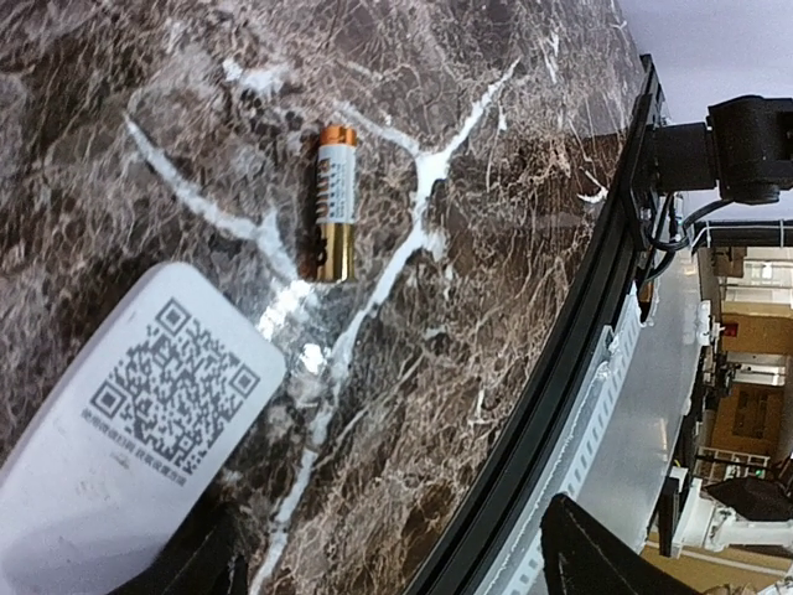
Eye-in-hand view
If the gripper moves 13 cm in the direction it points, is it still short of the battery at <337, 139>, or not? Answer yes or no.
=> No.
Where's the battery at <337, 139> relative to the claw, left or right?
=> Left.
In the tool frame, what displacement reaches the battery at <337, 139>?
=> 1.6 cm left, 8.2 cm up, 5.3 cm forward.
